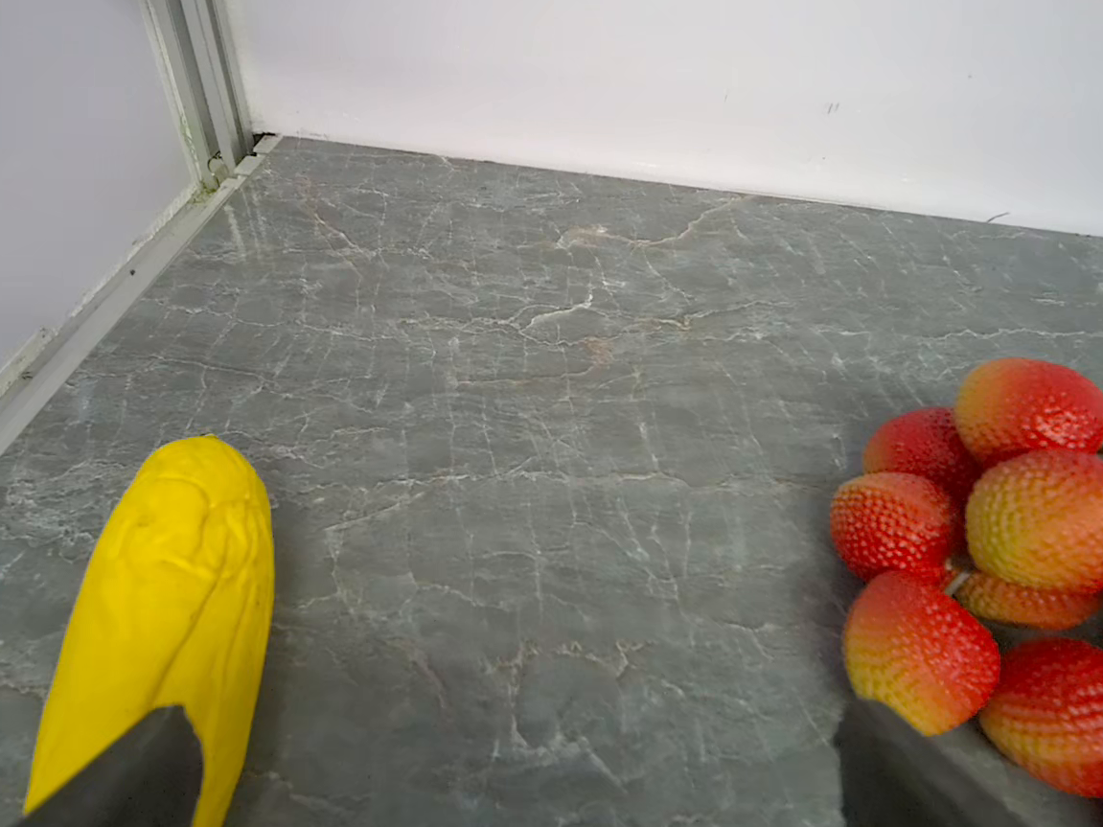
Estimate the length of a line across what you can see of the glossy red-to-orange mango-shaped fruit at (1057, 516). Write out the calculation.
Actual size ~ 3.5 cm
Opposite edges: (1049, 588), (1065, 450)
Size in pixels = sqrt((1065 - 1049)**2 + (588 - 450)**2) = 139 px
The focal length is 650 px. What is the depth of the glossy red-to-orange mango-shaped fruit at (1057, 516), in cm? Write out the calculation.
Depth = focal length * actual size / size in pixels = 650 * 3.5 / 139 = 16.4 cm
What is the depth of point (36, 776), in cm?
14.0
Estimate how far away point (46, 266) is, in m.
0.34
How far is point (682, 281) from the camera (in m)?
0.34
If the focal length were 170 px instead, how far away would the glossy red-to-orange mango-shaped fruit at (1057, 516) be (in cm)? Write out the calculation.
Depth = focal length * actual size / size in pixels = 170 * 3.5 / 139 = 4.3 cm
